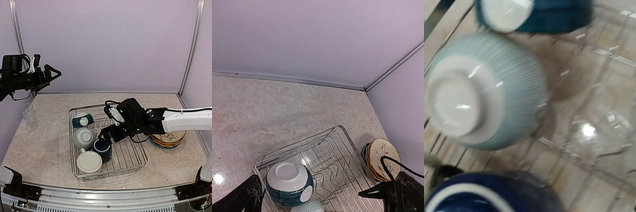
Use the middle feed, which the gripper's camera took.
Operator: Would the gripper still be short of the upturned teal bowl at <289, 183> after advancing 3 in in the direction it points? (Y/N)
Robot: Y.
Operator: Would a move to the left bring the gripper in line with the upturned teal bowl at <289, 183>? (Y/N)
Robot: Y.
